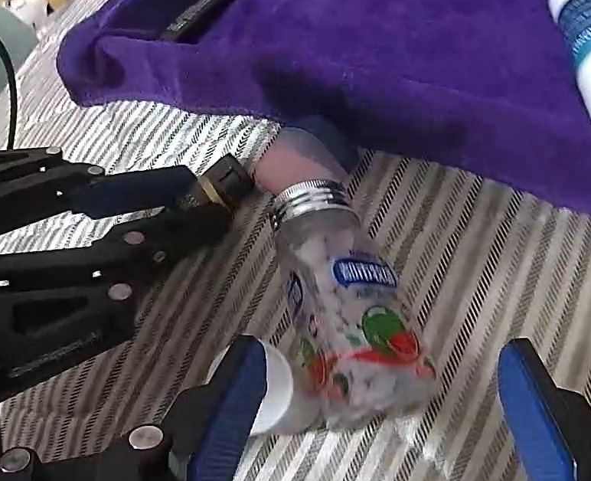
<question>Out of the small white tube @ (278, 391) and the black stick @ (205, 4), which is closer in?</question>
<answer>The small white tube</answer>
<question>Out of the point at (343, 234) and the purple towel @ (450, 27), which is closer in?</question>
<answer>The point at (343, 234)</answer>
<question>Out of the point at (307, 51) and the point at (365, 309), which is closer in?</question>
<answer>The point at (365, 309)</answer>
<question>Out of the point at (138, 204) and the point at (543, 421), which is closer in?</question>
<answer>The point at (543, 421)</answer>
